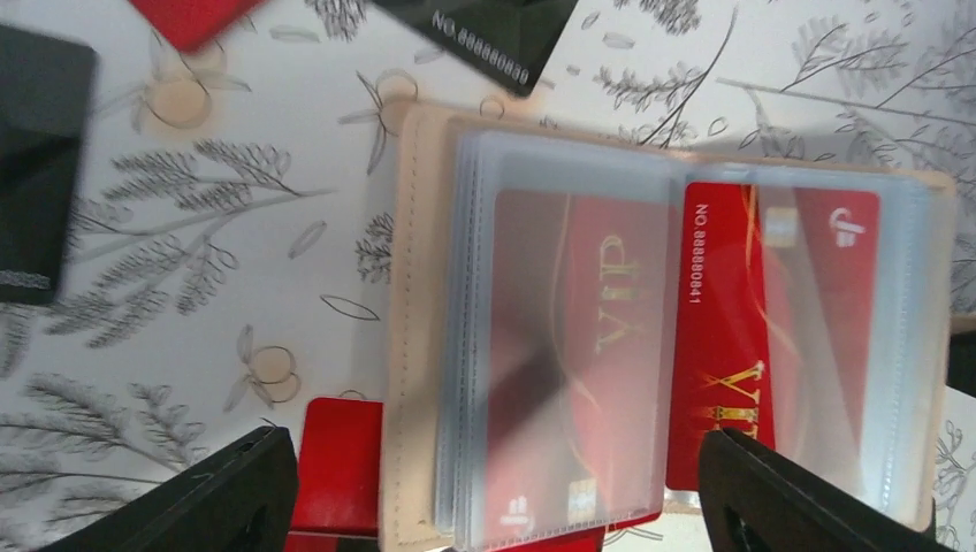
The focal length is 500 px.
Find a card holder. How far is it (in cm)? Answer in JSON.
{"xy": [652, 298], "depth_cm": 13.0}
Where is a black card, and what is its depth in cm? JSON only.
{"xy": [45, 63], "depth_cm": 9.8}
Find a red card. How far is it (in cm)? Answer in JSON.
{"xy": [188, 22], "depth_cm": 10.5}
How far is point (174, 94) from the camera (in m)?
0.105
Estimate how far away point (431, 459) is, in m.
0.117
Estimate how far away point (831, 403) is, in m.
0.138
